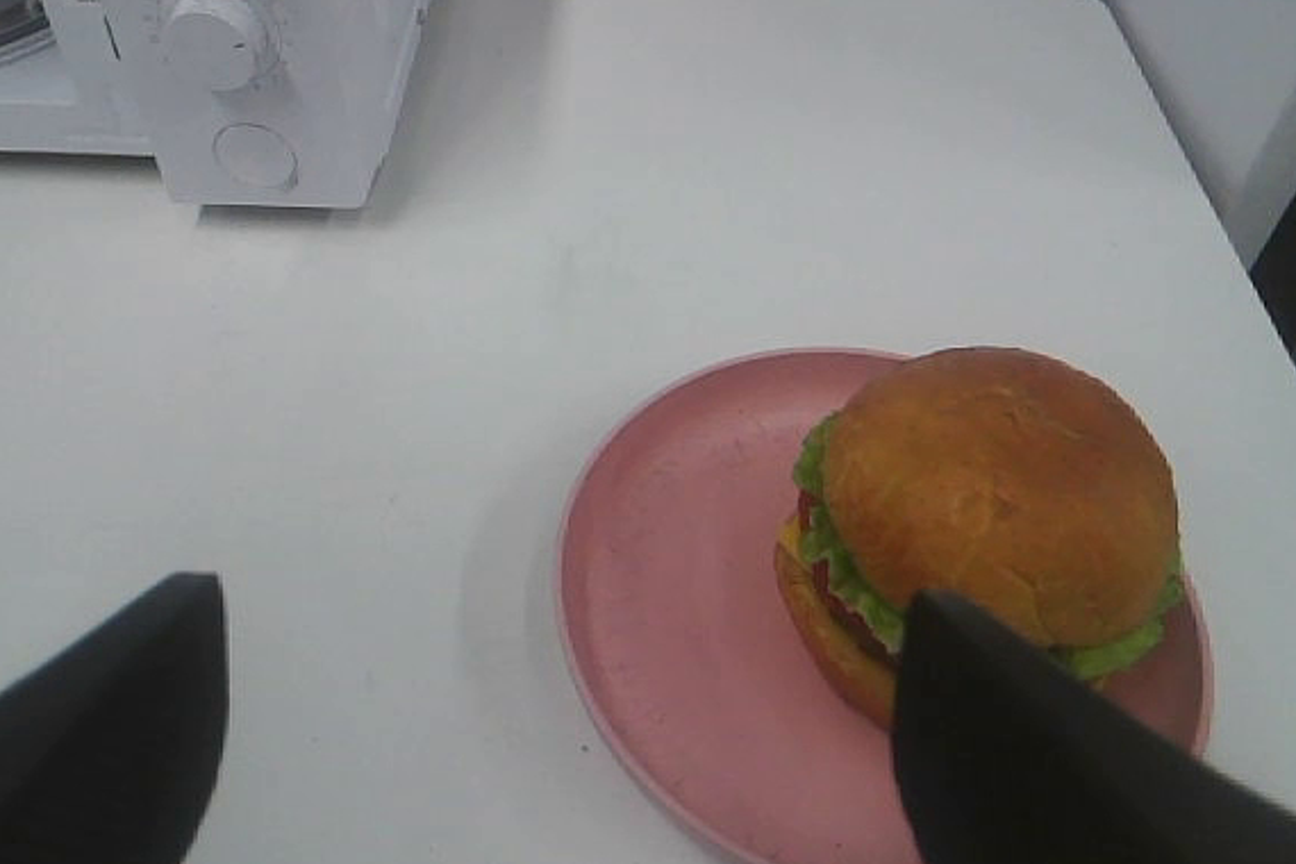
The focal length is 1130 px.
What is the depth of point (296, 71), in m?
0.467
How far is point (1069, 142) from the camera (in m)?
0.558
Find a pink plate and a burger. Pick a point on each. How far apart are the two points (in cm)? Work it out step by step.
Pink plate: pixel (690, 615), depth ≈ 37.5 cm
Burger: pixel (997, 487), depth ≈ 29.6 cm
Difference in the image plane ≈ 8.8 cm
Depth difference = 37.5 − 29.6 = 7.9 cm
Total distance = √(difference in the image plane² + depth difference²) = √(8.8² + 7.9²) = 11.8 cm
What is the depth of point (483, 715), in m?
0.376
